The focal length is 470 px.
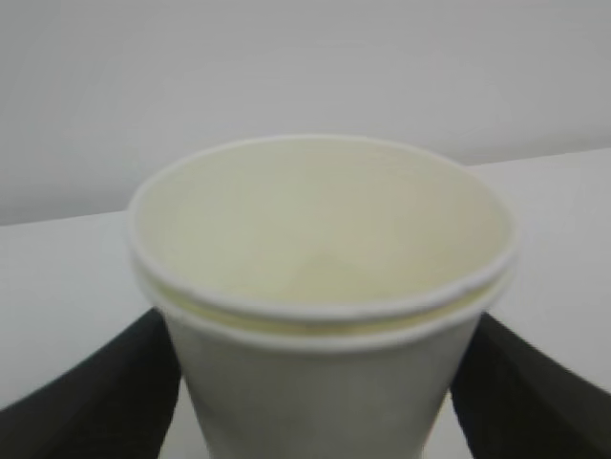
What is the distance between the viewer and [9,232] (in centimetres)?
24.9

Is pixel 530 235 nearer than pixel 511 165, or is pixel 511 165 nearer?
pixel 530 235

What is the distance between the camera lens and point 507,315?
200 millimetres

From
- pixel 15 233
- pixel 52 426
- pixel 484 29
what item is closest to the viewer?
pixel 52 426

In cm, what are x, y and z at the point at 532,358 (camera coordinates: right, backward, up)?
(4.0, -8.4, -2.6)

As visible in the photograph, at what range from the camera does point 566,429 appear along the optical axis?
0.219ft

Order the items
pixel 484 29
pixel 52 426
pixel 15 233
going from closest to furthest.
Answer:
pixel 52 426 < pixel 15 233 < pixel 484 29

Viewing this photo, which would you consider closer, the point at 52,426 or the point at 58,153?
the point at 52,426

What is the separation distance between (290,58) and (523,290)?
0.585ft

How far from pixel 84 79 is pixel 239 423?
0.756 feet

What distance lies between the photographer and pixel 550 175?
12.72 inches

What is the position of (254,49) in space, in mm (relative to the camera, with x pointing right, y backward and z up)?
(-29, -272, 95)

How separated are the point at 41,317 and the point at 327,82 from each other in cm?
20.0

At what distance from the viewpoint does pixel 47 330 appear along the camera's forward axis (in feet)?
0.615

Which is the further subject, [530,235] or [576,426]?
[530,235]

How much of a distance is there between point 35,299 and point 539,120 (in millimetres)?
344

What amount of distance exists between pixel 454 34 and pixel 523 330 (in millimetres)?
194

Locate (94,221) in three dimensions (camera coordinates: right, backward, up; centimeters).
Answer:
(-11.7, -26.2, -0.4)

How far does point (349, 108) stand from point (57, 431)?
0.268m

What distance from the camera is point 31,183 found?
27.7 centimetres

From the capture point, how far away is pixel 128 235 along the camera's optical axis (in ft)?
0.800

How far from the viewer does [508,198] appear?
28.8 cm

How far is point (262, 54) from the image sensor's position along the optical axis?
10.78 inches
